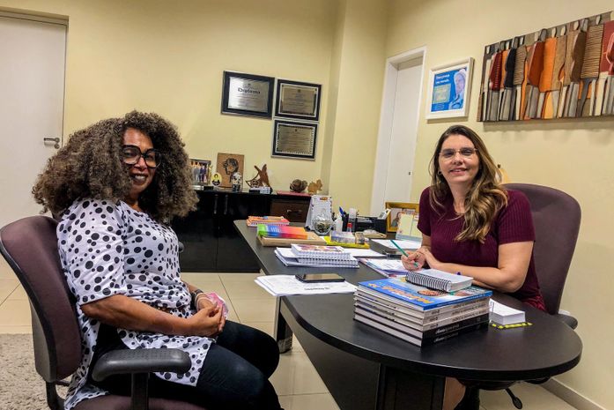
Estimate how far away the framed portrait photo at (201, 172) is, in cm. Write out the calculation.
Edges: (201, 159), (201, 185)
True size ≈ 26.2 cm
Size in pixels = 185 - 159 = 26 px
Focal length ≈ 450 px
Distance = focal length × true size / size in pixels = 450 × 26.2 / 26 = 453.5 cm
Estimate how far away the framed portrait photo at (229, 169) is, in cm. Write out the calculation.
Edges: (229, 153), (229, 187)
True size ≈ 34.6 cm
Size in pixels = 187 - 153 = 34 px
Distance = focal length × true size / size in pixels = 450 × 34.6 / 34 = 457.9 cm
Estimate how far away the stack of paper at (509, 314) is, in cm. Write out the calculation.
Edges: (489, 308), (525, 322)
True size ≈ 10.6 cm
Size in pixels = √((525 - 489)² + (322 - 308)²) = 39 px
Distance = focal length × true size / size in pixels = 450 × 10.6 / 39 = 122.3 cm
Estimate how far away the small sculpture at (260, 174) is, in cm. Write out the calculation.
Edges: (245, 181), (269, 181)
True size ≈ 24.3 cm
Size in pixels = 269 - 245 = 24 px
Distance = focal length × true size / size in pixels = 450 × 24.3 / 24 = 455.6 cm
